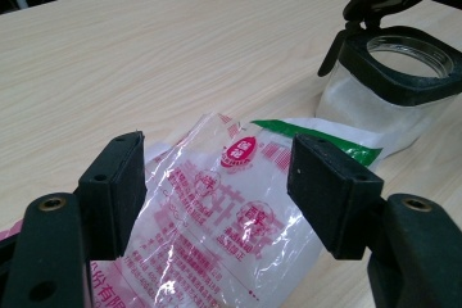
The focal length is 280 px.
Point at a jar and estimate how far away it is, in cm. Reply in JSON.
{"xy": [392, 96], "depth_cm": 18.6}
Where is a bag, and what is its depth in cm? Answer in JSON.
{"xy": [217, 218], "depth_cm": 16.2}
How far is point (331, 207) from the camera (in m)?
0.078
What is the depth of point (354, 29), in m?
0.227
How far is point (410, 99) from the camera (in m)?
0.181
